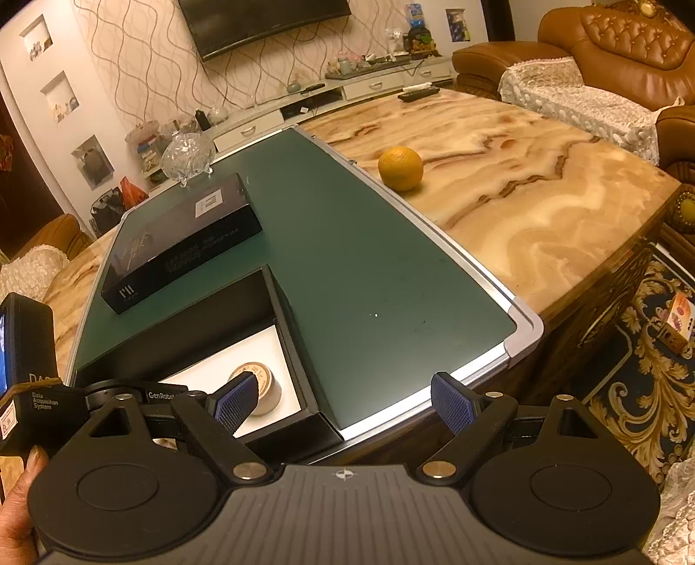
The surface at x=341, y=73 sits 181 cm from the camera.
The surface at x=525, y=379 lies at roughly 44 cm from the camera.
Checking the surface at x=85, y=340 against the surface at x=428, y=348, the farther from the camera turns out to be the surface at x=85, y=340.
From where the picture was taken, the surface at x=503, y=78 is about 108 cm away.
Looking through the camera, the surface at x=325, y=353 is about 28 cm away.
The z-distance from the camera to the surface at x=413, y=31 is 191 cm.
